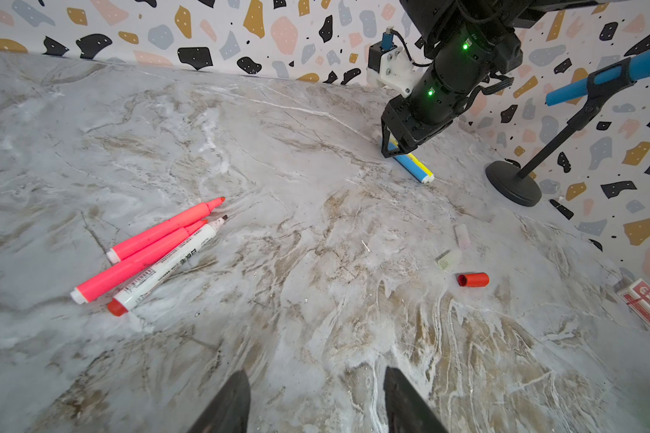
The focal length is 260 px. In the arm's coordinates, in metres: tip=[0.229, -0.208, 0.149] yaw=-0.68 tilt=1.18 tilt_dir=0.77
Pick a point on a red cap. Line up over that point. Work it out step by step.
Red cap: pixel (116, 308)
Where the gripper would land: (268, 425)
Error right in the image ≈ -0.129 m
Error up in the image ≈ 0.068 m
Image right, in the arm's axes = (cos(yaw), sin(yaw)) = (cos(-0.68), sin(-0.68)) = (0.778, -0.629)
Image up, in the arm's axes = (-sin(yaw), cos(yaw)) = (0.629, 0.778)
Move = error right · image right + error up · image up = -0.129 · (0.778, -0.629) + 0.068 · (0.629, 0.778) = (-0.058, 0.134) m
Target = tip + move = (0.229, -0.208) + (-0.058, 0.134) = (0.171, -0.074) m
Length of the move = √((-0.058)² + 0.134²) = 0.146 m
Lined up to begin with (within 0.02 m)? 0.146 ≥ 0.02, so no
